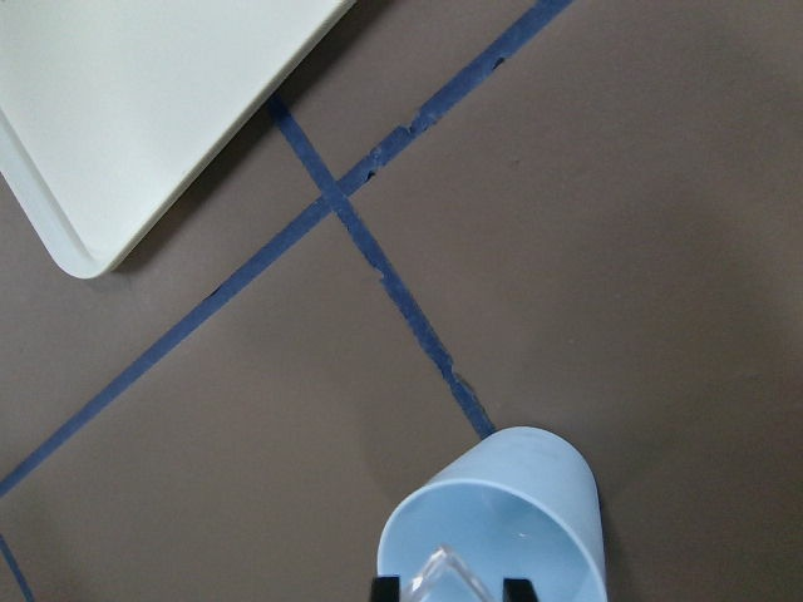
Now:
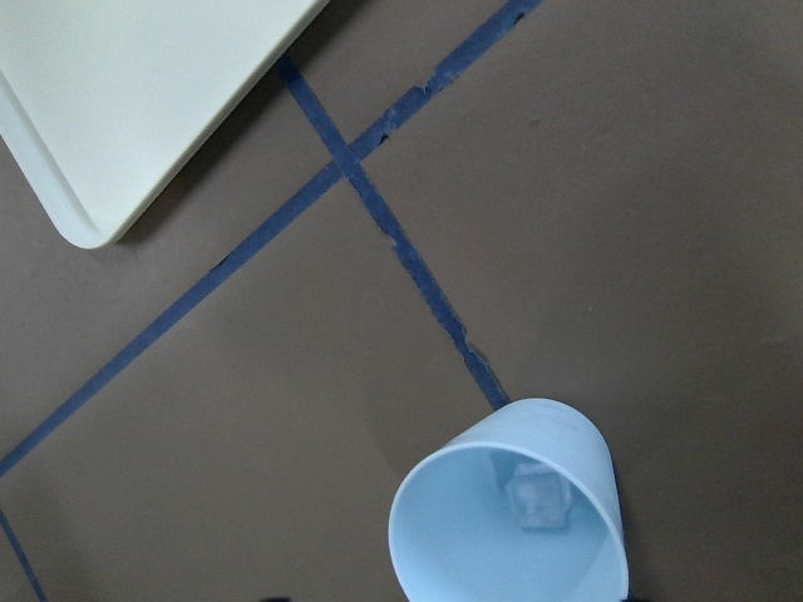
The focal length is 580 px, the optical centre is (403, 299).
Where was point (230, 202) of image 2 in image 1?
[223, 234]
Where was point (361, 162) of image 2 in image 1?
[349, 198]
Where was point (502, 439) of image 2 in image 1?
[483, 475]
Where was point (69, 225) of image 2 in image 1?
[66, 255]
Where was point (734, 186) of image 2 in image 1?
[706, 225]
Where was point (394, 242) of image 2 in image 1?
[382, 275]
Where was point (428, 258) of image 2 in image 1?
[415, 291]
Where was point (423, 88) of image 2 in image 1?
[407, 128]
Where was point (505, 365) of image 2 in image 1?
[490, 395]
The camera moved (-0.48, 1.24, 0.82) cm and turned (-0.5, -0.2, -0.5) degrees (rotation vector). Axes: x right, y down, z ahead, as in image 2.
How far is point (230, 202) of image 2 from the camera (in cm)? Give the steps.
In image 1: (223, 234)
Lens distortion: small
Corrected for the turn = (223, 234) rotated by (0.5, 0.2, 0.5) degrees = (226, 227)
Shift in y = 227 - 202 = 25 px
Pixels from centre = 227 - 299 = -72 px
Depth = (focal length * move down - pixels from centre * move ahead) / shift = (580 * 1.24 - (-72) * 0.82) / 25 = (719.2 - (-59.04)) / 25 = 778.24 / 25 = 31.1 cm
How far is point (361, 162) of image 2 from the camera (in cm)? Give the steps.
In image 1: (349, 198)
Lens distortion: small
Corrected for the turn = (349, 198) rotated by (0.5, 0.2, 0.5) degrees = (352, 192)
Shift in y = 192 - 162 = 30 px
Pixels from centre = 192 - 299 = -107 px
Depth = (focal length * move down - pixels from centre * move ahead) / shift = (580 * 1.24 - (-107) * 0.82) / 30 = (719.2 - (-87.74)) / 30 = 806.94 / 30 = 26.9 cm
